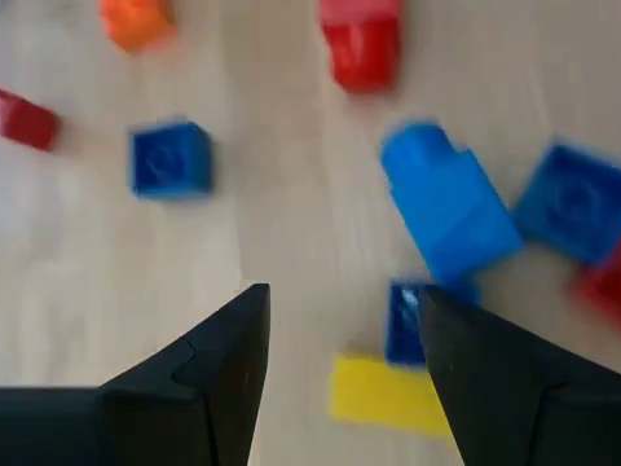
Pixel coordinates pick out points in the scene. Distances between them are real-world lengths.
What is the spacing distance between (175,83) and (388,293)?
154mm

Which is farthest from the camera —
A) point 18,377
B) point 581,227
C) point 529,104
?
point 18,377

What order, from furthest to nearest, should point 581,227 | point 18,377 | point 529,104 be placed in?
point 18,377 > point 529,104 > point 581,227

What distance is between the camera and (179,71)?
0.221 metres

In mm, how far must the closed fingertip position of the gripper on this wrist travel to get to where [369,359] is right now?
66

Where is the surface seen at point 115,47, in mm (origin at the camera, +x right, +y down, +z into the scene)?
(-110, -105, 235)

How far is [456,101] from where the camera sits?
0.179 m

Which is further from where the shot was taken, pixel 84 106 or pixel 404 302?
pixel 84 106

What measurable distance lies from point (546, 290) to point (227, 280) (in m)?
0.136

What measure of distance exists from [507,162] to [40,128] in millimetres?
239

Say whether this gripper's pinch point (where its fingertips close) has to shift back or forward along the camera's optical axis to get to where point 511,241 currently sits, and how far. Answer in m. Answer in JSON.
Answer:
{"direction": "forward", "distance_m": 0.030}

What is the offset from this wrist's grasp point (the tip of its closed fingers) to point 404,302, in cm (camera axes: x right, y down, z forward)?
(2.7, 0.6, 5.0)

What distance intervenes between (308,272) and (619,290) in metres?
0.115

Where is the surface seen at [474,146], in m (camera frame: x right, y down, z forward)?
(0.068, -0.036, 0.175)

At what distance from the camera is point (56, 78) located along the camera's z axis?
24.5 centimetres

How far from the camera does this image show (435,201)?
0.487 feet

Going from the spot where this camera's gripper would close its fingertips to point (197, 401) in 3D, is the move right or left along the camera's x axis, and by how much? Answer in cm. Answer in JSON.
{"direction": "left", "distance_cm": 2.4}

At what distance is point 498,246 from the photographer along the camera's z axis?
141mm

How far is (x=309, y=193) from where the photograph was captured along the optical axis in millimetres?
193

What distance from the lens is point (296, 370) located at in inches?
7.31

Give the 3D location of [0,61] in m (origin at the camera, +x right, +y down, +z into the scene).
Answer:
(-0.195, -0.108, 0.260)

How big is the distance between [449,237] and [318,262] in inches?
2.46

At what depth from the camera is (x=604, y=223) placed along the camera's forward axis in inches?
5.53

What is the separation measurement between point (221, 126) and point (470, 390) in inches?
6.77

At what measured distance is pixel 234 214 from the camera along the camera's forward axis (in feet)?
0.664

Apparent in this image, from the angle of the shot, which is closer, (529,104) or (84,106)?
(529,104)

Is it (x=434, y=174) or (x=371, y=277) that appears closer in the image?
(x=434, y=174)
